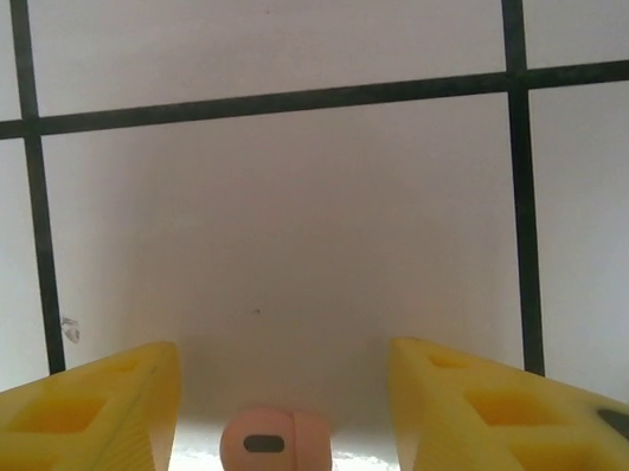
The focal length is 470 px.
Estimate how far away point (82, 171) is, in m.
0.099
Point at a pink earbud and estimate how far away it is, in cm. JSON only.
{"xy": [275, 445], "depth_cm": 8.6}
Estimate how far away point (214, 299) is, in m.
0.098
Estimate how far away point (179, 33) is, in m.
0.096
